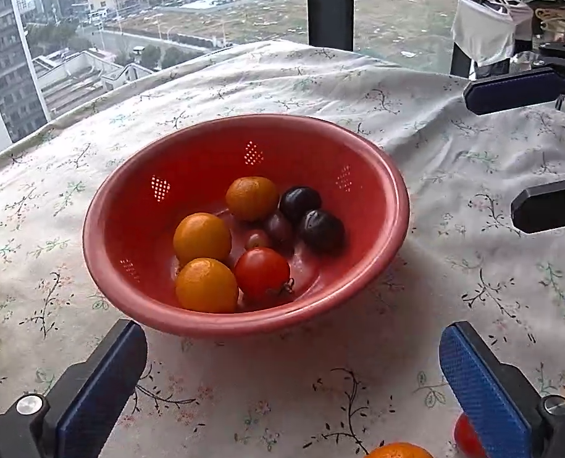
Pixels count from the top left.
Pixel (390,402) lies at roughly 0.20 metres from the camera.
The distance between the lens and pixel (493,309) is 0.23 metres.
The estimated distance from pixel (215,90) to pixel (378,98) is 0.24 metres.
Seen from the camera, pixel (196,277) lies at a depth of 0.23 metres.
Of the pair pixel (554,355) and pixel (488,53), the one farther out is pixel (488,53).
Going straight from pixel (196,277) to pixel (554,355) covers 0.25 metres.
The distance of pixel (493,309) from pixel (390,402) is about 0.10 metres.
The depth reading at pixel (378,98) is 0.48 metres.
